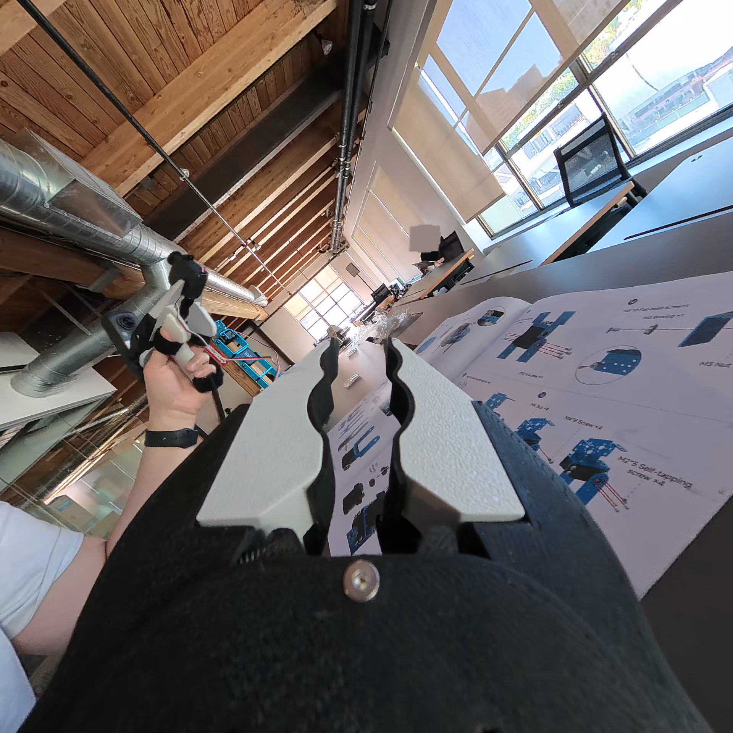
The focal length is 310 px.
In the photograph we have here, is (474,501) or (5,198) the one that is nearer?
(474,501)

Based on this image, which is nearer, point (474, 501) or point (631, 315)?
point (474, 501)

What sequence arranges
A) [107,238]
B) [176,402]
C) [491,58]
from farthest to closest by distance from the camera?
[491,58], [107,238], [176,402]

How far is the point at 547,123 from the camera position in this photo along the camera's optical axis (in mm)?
3265

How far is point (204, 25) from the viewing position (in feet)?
7.71

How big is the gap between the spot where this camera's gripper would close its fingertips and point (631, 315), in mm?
174

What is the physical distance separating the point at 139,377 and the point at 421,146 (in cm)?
555.5

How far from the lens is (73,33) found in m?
1.83

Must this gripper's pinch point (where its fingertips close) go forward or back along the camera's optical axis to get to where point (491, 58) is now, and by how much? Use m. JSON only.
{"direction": "forward", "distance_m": 3.056}

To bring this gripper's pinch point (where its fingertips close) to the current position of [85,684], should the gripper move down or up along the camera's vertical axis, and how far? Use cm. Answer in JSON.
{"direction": "down", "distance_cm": 5.8}

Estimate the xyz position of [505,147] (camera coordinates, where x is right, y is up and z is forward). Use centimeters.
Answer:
(174.3, 274.2, 385.2)

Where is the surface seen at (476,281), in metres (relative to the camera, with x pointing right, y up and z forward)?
(0.818, 0.631, 2.283)

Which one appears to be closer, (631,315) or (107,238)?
(631,315)

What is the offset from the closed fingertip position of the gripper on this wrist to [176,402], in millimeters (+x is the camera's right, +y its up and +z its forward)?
(-262, -63, 273)

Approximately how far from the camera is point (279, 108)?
3.58 meters

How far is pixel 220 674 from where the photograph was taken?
4.1 cm

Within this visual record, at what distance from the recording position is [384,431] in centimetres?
31.2

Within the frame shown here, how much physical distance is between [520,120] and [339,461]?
461.5 cm

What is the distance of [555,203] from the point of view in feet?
12.65

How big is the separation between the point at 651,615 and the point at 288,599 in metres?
0.11

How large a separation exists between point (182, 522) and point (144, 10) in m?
3.35

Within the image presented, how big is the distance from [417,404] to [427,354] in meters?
0.33

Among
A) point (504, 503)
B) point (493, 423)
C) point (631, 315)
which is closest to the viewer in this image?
point (504, 503)

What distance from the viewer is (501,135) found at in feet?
11.98

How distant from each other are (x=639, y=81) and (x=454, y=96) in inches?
79.84

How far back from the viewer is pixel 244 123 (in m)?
3.51

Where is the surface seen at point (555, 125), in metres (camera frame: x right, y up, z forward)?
(1.987, 2.542, 3.238)
